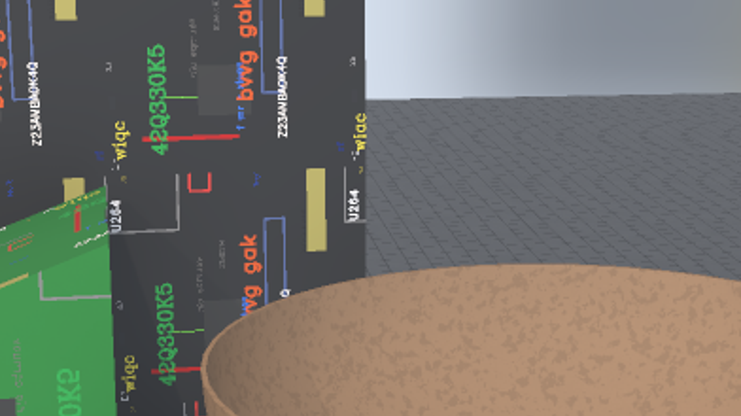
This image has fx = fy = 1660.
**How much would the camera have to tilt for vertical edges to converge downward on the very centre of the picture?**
77°

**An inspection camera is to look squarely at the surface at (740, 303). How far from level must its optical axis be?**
6°

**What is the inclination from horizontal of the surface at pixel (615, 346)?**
64°

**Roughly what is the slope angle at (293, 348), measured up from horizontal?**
75°

